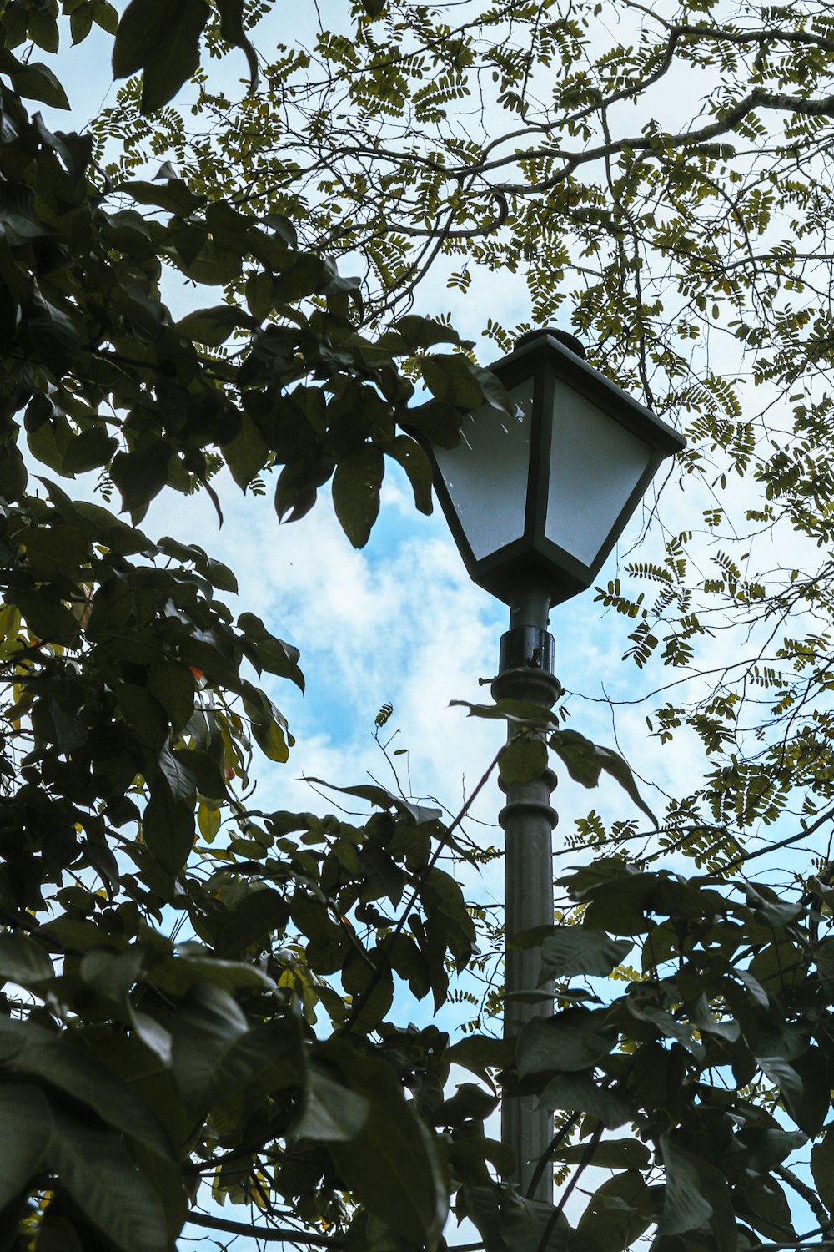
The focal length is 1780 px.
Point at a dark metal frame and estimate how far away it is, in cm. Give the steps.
Pixel: (534, 538)
Edge pixels: (511, 603), (584, 360)
Size in the image = sqrt((584 - 511)^2 + (603 - 360)^2) = 254 px
True size ≈ 40.6 cm
Distance = focal length * true size / size in the image = 1780 * 40.6 / 254 = 284.5 cm
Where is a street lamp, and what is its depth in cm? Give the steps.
Pixel: (539, 561)
Edge pixels: (520, 1181), (551, 335)
Size in the image = sqrt((551 - 520)^2 + (1181 - 335)^2) = 847 px
True size ≈ 135.1 cm
Distance = focal length * true size / size in the image = 1780 * 135.1 / 847 = 283.9 cm
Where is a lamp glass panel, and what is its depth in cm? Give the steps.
Pixel: (490, 472)
Edge pixels: (478, 560), (510, 387)
Size in the image = sqrt((510 - 478)^2 + (560 - 387)^2) = 176 px
True size ≈ 28.2 cm
Distance = focal length * true size / size in the image = 1780 * 28.2 / 176 = 285.2 cm
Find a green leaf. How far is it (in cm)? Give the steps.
Pixel: (389, 1153)
Edge pixels: (344, 1046), (429, 1246)
Size in the image = sqrt((429 - 344)^2 + (1246 - 1046)^2) = 217 px
True size ≈ 18.9 cm
Distance = focal length * true size / size in the image = 1780 * 18.9 / 217 = 155.0 cm
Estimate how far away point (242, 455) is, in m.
2.33
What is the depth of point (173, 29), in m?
1.77
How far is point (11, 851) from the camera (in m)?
2.45
